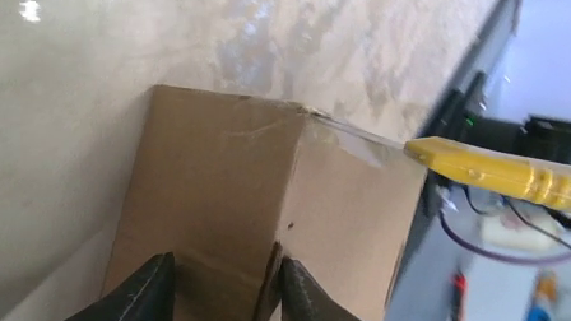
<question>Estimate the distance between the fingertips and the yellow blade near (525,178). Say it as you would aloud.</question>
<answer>Eight centimetres.</answer>
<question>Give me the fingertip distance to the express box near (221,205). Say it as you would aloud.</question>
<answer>Two centimetres.</answer>
